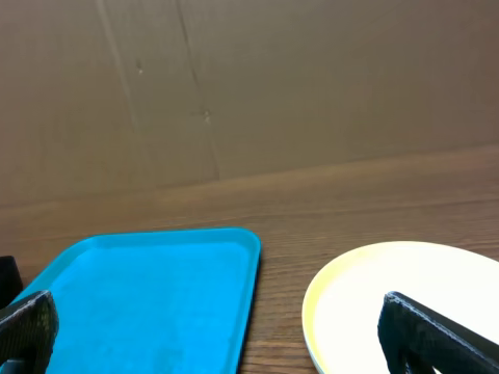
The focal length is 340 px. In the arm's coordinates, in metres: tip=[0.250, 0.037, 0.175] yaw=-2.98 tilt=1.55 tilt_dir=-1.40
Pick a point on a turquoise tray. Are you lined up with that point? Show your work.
Turquoise tray: pixel (151, 289)
Going straight down, the gripper lands: below the image
Offset right in the image ≈ -0.124 m
Offset up in the image ≈ 0.236 m
Image right, in the arm's axes = (cos(yaw), sin(yaw)) = (cos(-2.98), sin(-2.98)) = (-0.987, -0.161)
Image up, in the arm's axes = (-sin(yaw), cos(yaw)) = (0.161, -0.987)
Move = offset right × image right + offset up × image up = -0.124 × (-0.987, -0.161) + 0.236 × (0.161, -0.987) = (0.160, -0.213) m
New position = tip + move = (0.250, 0.037) + (0.160, -0.213) = (0.410, -0.176) m
Length of the move = √(0.160² + (-0.213)²) = 0.266 m
Lined up (within 0.02 m)? 0.266 ≥ 0.02, so no
